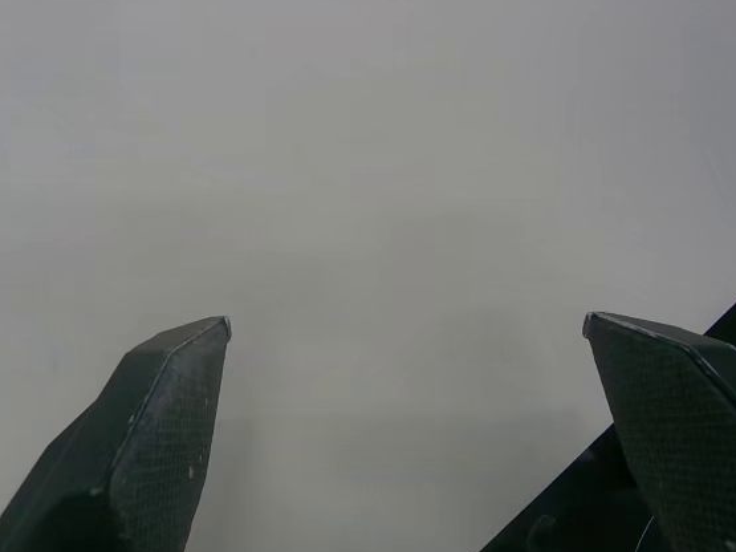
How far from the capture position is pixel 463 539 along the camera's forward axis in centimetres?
11.0

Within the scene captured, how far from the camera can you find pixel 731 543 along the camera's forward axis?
6.1cm

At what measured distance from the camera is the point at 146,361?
0.07 m

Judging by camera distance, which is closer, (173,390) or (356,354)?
(173,390)

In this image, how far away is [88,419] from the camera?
60mm

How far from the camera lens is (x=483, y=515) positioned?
0.11 m

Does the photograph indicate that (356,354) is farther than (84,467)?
Yes

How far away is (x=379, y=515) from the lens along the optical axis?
109 millimetres

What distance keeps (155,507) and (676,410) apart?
7.0 centimetres

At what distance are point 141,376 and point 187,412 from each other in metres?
0.01

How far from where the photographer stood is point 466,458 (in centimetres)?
11.5

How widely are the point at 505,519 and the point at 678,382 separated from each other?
56 millimetres

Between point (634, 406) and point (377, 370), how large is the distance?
0.06 m

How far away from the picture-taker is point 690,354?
70 mm

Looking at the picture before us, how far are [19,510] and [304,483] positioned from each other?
0.206 feet

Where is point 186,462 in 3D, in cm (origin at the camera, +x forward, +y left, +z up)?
(7.2, 2.6, -2.7)

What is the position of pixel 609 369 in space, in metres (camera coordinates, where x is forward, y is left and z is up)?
(0.092, -0.042, -0.016)

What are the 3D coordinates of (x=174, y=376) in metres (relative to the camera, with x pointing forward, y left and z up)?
(0.071, 0.027, -0.014)

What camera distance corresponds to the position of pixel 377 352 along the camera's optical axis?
0.407 ft
